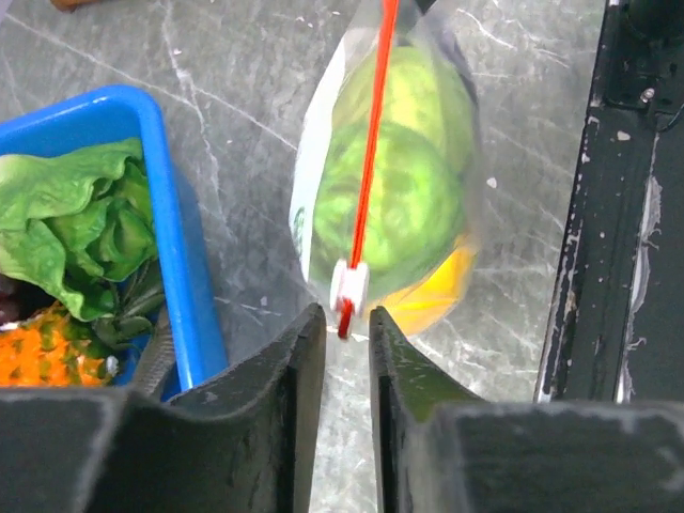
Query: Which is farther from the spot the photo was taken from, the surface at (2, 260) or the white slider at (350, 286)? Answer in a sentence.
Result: The surface at (2, 260) is further away.
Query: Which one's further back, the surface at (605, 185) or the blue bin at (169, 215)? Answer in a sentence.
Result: The surface at (605, 185) is more distant.
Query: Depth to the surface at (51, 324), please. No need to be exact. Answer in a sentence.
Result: The camera is 0.37 m from the surface at (51, 324).
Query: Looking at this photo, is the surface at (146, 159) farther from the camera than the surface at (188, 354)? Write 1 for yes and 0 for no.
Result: 1
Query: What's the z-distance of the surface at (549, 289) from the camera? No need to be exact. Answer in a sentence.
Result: The surface at (549, 289) sits about 0.40 m away.
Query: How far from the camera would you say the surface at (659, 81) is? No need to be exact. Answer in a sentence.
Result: I'd estimate 0.42 m.
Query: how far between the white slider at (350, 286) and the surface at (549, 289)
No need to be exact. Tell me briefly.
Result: 0.31 m or so.
